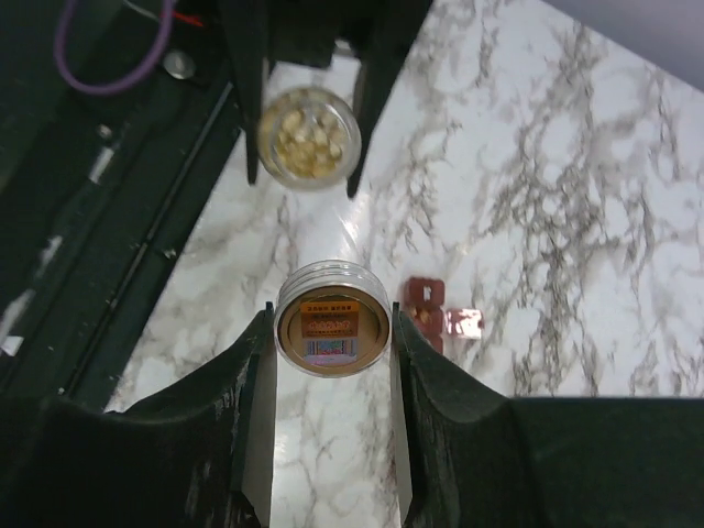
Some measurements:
Measure how much further back pixel (608, 267) is relative to pixel (295, 241). In cm, please. Roughly is fine. Just the number.
=> 9
I'm trying to tell which is farther from the camera, pixel (47, 326) or pixel (250, 96).
=> pixel (47, 326)
How much deeper does pixel (122, 223) sit in the image than pixel (77, 428) (cm)? Roughly is fine. Just the number.
=> 36
